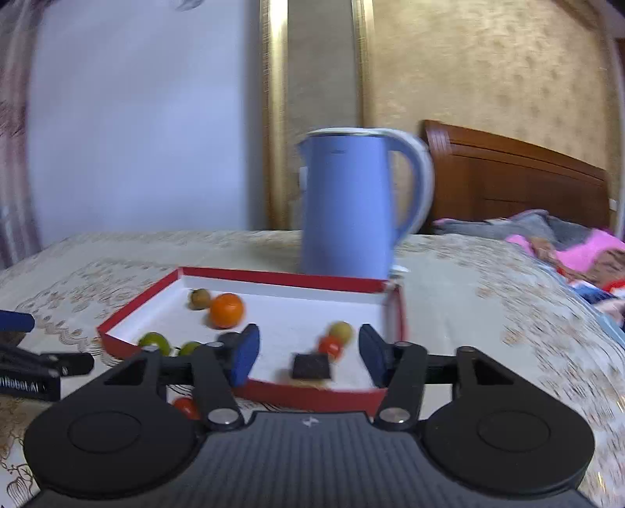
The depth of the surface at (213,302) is 33cm.
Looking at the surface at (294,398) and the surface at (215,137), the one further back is the surface at (215,137).
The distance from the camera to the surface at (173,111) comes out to 97cm.
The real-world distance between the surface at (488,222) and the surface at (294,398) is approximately 119cm.
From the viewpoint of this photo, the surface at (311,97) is 95cm away.
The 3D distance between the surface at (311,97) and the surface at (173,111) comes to 56cm.
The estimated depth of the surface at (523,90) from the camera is 106cm.
